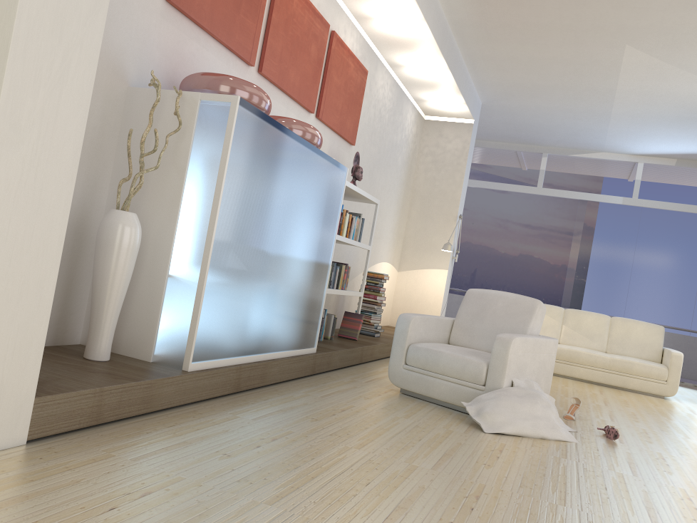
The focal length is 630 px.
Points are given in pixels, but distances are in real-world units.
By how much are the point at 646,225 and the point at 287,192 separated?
8.45 m

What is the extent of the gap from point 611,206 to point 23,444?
33.5ft

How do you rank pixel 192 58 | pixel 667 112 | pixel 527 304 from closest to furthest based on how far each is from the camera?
1. pixel 192 58
2. pixel 527 304
3. pixel 667 112

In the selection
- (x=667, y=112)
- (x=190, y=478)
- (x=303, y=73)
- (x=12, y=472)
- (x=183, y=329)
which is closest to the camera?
(x=12, y=472)

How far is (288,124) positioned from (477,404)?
7.11ft

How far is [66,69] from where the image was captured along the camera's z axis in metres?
2.09

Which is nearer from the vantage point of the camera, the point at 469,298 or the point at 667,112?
the point at 469,298

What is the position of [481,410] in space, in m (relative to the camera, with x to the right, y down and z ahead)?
(0.81, 0.91, 3.85)

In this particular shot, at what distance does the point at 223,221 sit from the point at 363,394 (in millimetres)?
1686

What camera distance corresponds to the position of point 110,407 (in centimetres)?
257

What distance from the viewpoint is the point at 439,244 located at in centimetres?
890

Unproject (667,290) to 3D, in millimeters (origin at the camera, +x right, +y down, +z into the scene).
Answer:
(5171, 468, 10243)

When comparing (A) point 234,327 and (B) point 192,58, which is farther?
(B) point 192,58

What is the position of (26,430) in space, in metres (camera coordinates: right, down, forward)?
(-1.11, 0.58, 2.18)

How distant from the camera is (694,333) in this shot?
1007 centimetres

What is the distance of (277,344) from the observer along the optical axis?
13.3ft

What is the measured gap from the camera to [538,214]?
1691cm

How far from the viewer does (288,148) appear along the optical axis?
375 cm

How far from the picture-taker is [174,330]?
317 centimetres

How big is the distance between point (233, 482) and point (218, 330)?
126 cm

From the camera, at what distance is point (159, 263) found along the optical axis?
10.6ft

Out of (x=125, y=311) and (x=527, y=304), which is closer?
(x=125, y=311)

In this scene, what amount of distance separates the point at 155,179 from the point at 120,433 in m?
1.36
